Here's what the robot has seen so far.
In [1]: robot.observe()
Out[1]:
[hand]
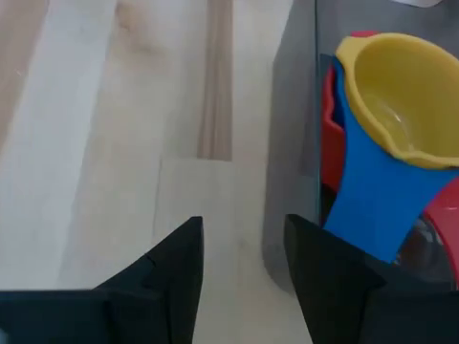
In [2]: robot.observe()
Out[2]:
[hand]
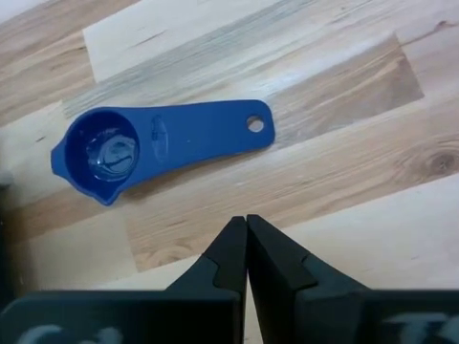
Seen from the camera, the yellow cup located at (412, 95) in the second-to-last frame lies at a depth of 172 mm.
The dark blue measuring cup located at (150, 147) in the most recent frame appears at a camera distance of 177 mm.
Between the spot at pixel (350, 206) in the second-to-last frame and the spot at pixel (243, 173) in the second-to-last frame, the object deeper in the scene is the spot at pixel (243, 173) in the second-to-last frame.
